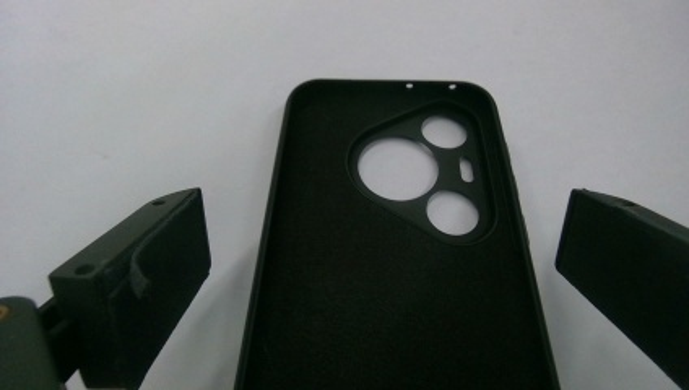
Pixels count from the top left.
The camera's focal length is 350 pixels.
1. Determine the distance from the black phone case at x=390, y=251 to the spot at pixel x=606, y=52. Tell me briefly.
Around 0.149 metres.
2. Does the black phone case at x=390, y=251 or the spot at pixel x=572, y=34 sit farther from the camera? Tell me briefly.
The spot at pixel x=572, y=34 is more distant.
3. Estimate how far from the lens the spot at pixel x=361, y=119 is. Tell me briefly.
About 0.138 metres.
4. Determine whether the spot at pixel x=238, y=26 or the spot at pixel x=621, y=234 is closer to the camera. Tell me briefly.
The spot at pixel x=621, y=234, it seems.
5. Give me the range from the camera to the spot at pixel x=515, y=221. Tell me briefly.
It's 0.113 metres away.
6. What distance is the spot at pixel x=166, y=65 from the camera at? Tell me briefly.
I'd say 0.162 metres.
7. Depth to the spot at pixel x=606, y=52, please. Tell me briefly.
Its depth is about 0.165 metres.
